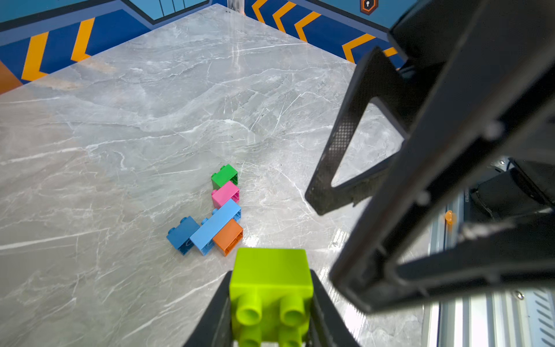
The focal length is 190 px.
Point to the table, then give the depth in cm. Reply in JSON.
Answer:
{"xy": [120, 135], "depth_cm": 31.4}

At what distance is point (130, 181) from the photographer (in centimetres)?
27.6

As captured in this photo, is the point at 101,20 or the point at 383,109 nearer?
the point at 383,109

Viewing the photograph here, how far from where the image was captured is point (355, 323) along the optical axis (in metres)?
0.225

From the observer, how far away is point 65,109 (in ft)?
1.070

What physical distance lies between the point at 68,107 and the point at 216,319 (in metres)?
0.446

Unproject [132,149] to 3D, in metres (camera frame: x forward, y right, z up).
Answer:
(0.304, -0.217, 0.032)

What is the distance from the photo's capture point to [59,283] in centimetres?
20.7

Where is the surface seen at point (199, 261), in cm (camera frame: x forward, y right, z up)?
(23.6, -8.8, -10.3)

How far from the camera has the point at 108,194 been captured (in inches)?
10.35

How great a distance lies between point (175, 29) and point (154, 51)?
0.361 feet

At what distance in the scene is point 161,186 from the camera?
27.9 centimetres

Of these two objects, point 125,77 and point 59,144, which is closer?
point 59,144

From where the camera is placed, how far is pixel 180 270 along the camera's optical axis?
0.228 m

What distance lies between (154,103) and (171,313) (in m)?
0.321

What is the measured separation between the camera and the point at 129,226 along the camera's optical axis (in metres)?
0.245

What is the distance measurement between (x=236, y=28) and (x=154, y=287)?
0.602 m

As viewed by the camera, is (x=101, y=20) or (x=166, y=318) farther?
(x=101, y=20)
